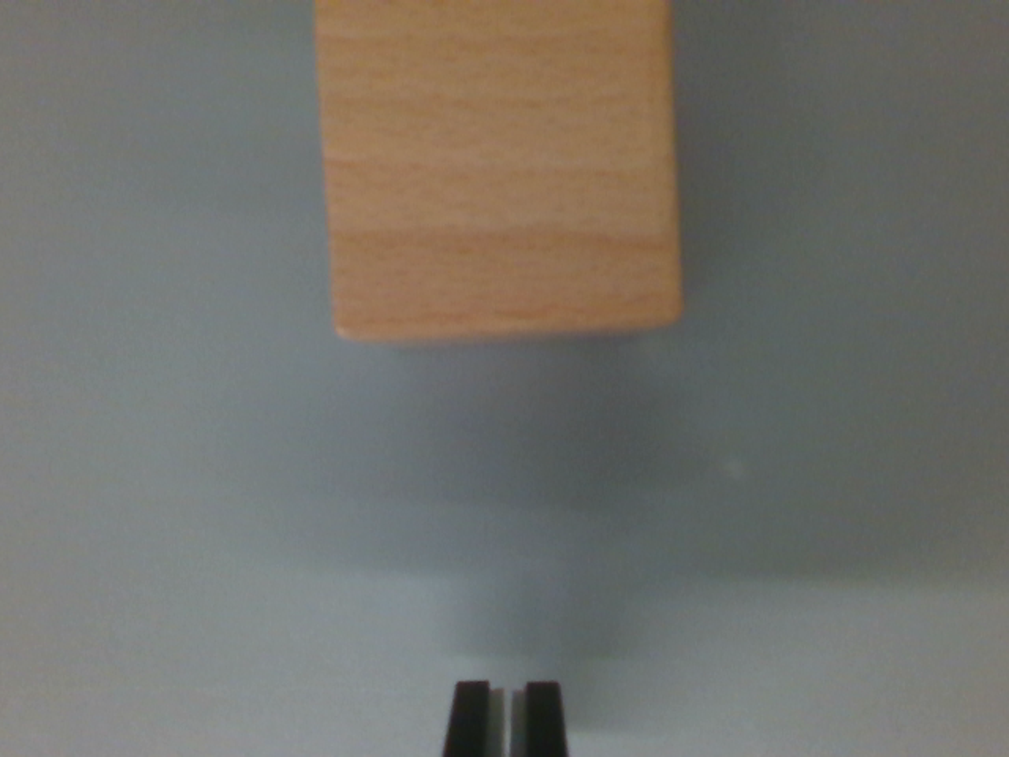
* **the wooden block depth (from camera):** 11.9cm
